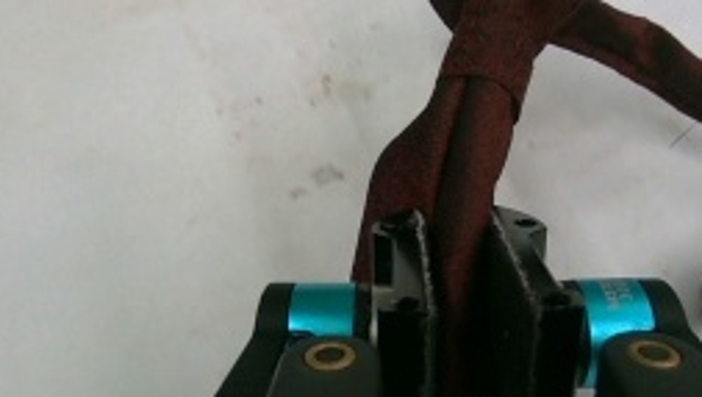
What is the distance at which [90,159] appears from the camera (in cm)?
18.3

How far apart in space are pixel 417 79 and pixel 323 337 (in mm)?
129

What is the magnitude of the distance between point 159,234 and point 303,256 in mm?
41

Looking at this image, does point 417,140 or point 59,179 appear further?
point 59,179

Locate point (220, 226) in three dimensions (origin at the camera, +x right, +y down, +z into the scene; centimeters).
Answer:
(-3.5, 0.8, 16.7)

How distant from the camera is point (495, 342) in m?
0.09

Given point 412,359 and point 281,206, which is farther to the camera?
point 281,206

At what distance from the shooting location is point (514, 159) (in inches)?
6.66

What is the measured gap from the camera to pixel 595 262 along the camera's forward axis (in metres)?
0.15

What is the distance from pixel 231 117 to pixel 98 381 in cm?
8.3

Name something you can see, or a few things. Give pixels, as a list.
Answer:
- bow tie (470,184)

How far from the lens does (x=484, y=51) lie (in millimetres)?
93

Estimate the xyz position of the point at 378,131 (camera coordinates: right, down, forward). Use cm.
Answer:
(0.8, -1.9, 17.8)

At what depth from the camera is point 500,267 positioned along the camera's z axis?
0.288 ft

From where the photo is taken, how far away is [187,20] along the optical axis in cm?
21.0

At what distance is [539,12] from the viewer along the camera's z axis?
95mm

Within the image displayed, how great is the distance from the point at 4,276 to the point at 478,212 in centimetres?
13.4
